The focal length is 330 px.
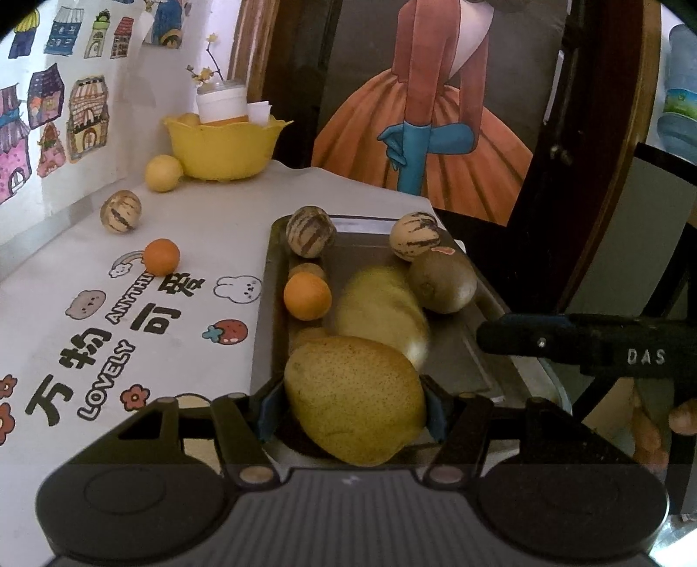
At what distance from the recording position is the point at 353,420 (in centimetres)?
11.3

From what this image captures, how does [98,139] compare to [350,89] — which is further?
[350,89]

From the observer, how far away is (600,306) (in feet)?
2.04

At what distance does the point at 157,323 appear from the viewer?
0.649ft

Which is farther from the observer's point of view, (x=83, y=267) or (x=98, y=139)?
(x=98, y=139)

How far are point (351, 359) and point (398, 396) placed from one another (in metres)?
0.02

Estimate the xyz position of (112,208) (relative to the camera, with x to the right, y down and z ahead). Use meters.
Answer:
(-0.253, -0.099, 0.262)

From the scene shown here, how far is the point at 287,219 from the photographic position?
35.2 cm

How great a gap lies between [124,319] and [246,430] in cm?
17.9

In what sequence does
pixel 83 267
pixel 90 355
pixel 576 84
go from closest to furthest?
pixel 90 355 → pixel 83 267 → pixel 576 84

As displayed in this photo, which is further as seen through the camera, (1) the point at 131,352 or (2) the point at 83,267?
(2) the point at 83,267

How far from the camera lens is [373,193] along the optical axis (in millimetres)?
539

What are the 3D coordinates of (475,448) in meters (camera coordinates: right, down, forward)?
(0.030, 0.035, 0.068)

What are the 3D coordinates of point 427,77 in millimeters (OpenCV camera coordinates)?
(191, -563, 650)

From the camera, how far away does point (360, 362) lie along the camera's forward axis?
0.406 feet

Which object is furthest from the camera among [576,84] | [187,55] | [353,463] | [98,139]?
[576,84]

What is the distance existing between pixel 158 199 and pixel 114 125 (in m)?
0.13

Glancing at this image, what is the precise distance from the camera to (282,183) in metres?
0.49

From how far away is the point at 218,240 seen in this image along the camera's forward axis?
1.017 feet

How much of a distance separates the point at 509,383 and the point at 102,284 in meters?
0.33

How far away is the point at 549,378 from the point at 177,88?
66.0cm

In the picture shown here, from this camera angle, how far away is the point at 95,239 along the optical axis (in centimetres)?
26.4

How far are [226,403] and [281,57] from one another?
842 mm
